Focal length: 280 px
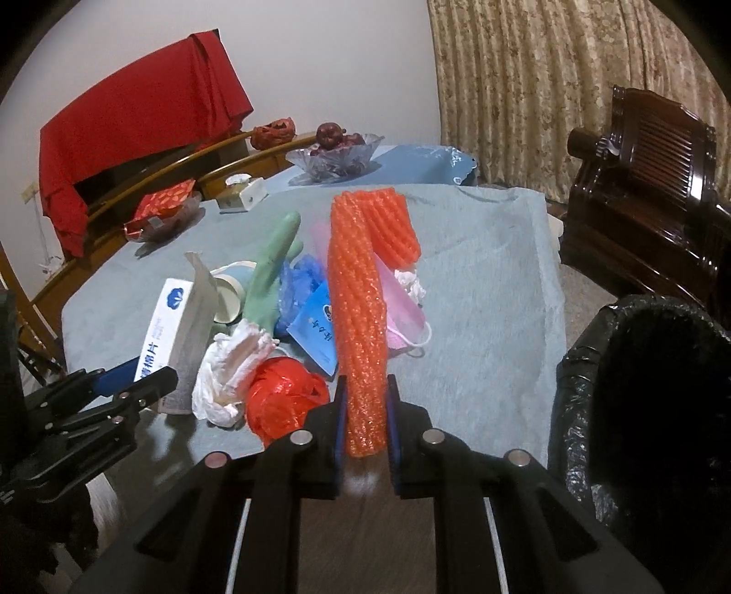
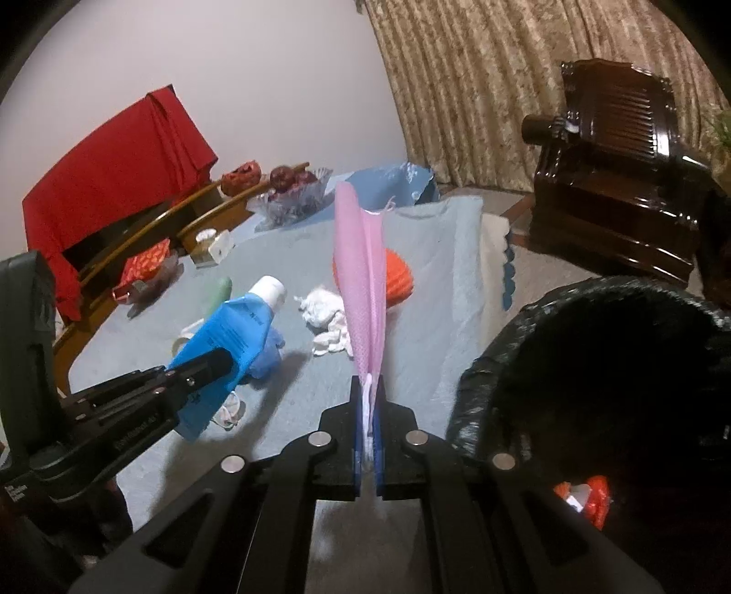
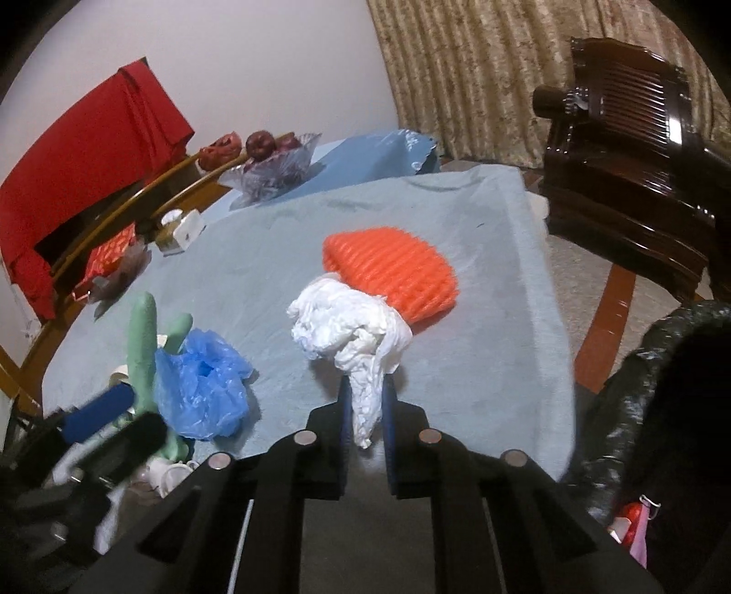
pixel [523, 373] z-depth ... 127 mm
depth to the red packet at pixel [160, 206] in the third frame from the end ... 577 mm
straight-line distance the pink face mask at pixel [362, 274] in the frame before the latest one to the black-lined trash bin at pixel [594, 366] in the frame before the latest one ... 265 mm
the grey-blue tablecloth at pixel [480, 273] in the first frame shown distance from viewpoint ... 273 mm
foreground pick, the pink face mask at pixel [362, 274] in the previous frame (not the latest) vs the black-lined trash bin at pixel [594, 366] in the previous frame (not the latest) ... The pink face mask
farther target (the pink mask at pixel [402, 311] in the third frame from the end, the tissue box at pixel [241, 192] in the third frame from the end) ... The tissue box
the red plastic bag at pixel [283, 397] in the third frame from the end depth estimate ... 147 mm
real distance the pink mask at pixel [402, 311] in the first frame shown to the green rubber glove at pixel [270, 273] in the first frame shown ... 112 mm
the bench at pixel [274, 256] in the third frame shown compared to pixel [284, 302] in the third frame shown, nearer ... Pixel [284, 302] in the third frame shown
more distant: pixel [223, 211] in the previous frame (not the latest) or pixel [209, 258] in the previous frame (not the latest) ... Pixel [223, 211] in the previous frame (not the latest)
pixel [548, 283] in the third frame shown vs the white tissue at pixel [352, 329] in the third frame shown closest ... The white tissue at pixel [352, 329] in the third frame shown
